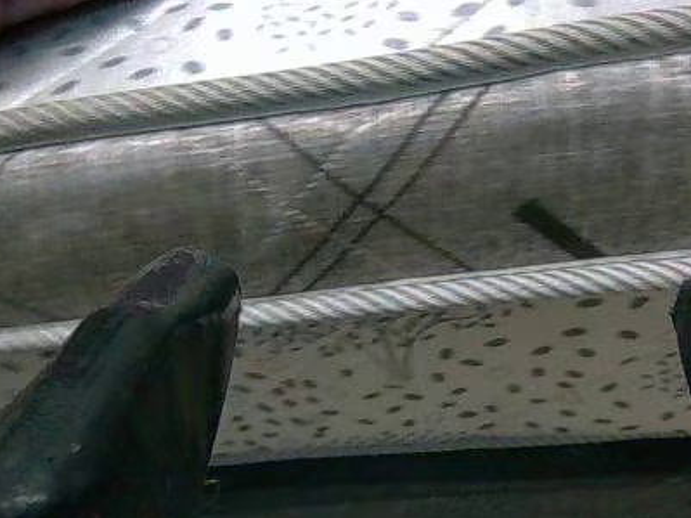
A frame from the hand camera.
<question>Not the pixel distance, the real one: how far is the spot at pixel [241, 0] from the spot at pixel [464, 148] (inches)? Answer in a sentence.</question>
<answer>The spot at pixel [241, 0] and the spot at pixel [464, 148] are 3.7 inches apart.</answer>
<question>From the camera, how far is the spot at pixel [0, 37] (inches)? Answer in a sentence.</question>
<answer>The spot at pixel [0, 37] lies at roughly 9.9 inches from the camera.</answer>
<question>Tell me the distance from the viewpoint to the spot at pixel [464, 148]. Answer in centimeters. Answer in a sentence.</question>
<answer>Looking through the camera, the spot at pixel [464, 148] is about 19.4 centimeters away.</answer>
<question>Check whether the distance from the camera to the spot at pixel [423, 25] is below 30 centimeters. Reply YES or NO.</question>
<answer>YES.</answer>
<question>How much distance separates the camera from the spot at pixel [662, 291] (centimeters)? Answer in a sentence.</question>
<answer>The distance from the camera to the spot at pixel [662, 291] is 21.0 centimeters.</answer>
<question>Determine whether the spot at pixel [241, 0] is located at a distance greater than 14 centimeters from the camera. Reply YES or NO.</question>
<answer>YES.</answer>
